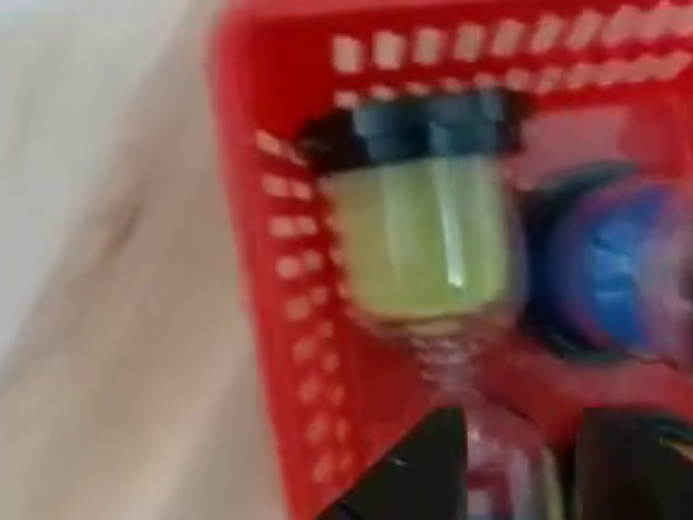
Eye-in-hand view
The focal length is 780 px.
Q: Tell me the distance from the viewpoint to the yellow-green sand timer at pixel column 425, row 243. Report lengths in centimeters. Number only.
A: 12.9
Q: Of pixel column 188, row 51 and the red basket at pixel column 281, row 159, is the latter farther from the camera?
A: no
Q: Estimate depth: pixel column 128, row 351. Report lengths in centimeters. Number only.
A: 17.8
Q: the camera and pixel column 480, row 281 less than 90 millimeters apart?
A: no
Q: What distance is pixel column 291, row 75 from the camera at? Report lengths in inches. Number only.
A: 5.3
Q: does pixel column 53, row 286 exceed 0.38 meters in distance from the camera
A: no
